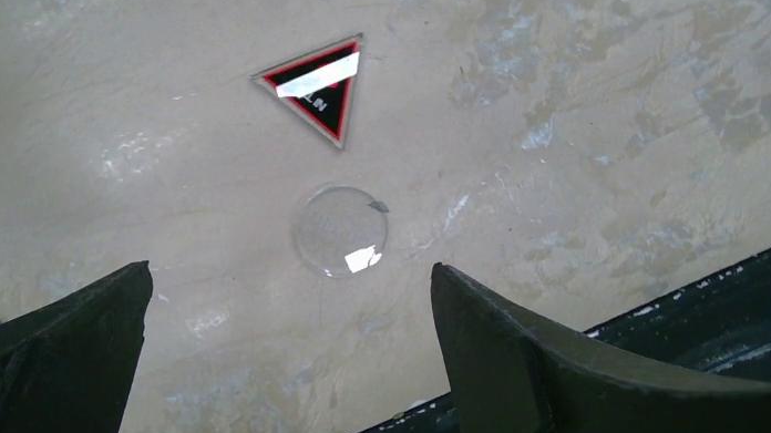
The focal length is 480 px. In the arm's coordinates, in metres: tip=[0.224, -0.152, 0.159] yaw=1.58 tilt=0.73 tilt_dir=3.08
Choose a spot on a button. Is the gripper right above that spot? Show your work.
Button: at (340, 232)
Where the gripper would land: (286, 204)
Gap right in the picture ≈ 0.034 m
Gap up in the picture ≈ -0.017 m
Picture right, in the arm's axes = (cos(yaw), sin(yaw)) = (cos(1.58), sin(1.58)) = (-0.009, 1.000)
Picture up, in the arm's axes = (-sin(yaw), cos(yaw)) = (-1.000, -0.009)
Move = gap right × picture right + gap up × picture up = 0.034 × (-0.009, 1.000) + (-0.017) × (-1.000, -0.009) = (0.017, 0.034) m
Target = tip + move = (0.224, -0.152) + (0.017, 0.034) = (0.241, -0.118) m
Distance to move = √(0.017² + 0.034²) = 0.038 m
Lined up (within 0.02 m)? 0.038 ≥ 0.02, so no
